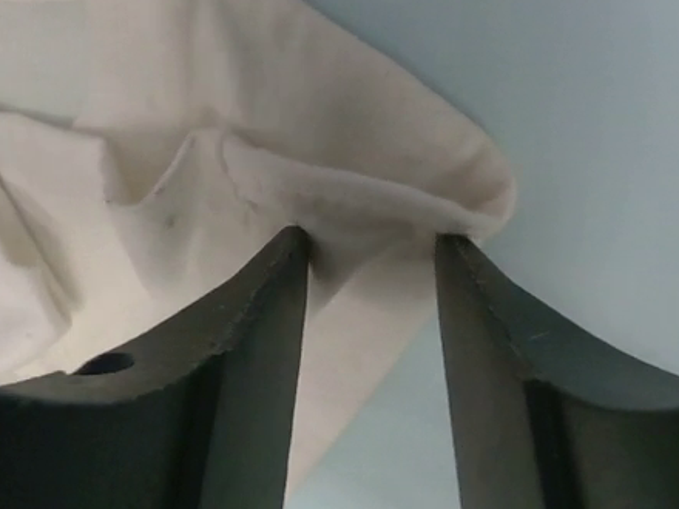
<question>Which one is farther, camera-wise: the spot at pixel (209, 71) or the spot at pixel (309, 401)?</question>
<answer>the spot at pixel (309, 401)</answer>
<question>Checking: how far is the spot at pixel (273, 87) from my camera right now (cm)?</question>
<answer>roughly 15.3cm</answer>
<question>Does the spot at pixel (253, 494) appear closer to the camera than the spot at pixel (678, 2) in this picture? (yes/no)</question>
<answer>yes</answer>
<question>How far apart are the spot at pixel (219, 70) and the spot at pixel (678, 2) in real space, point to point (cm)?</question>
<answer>roughly 11.2cm</answer>
